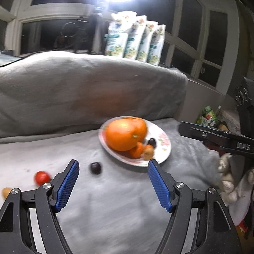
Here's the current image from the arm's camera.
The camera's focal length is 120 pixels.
Say the depth of the red cherry tomato located at (x=42, y=177). Answer: Around 152 millimeters.
Is the white floral plate located at (x=164, y=143) in front of the dark plum located at (x=95, y=168), as seen from the camera? Return a boolean. Answer: False
what is distance of the spot at (x=197, y=67) to the camera Answer: Around 1544 millimeters.
How far back from the lens is the grey blanket-covered cushion located at (x=69, y=91)? Answer: Around 222 millimeters.
Compared with the spot at (x=110, y=120), is the spot at (x=194, y=55) closer to the camera? Return a boolean. Answer: False
What is the distance between the camera and the spot at (x=80, y=28)? Answer: Around 228 millimeters.
I want to know how far the red cherry tomato located at (x=42, y=177) is from the grey blanket-covered cushion located at (x=69, y=91). Answer: Around 176 millimeters.
Depth to the spot at (x=15, y=154), please. Answer: Around 180 millimeters.
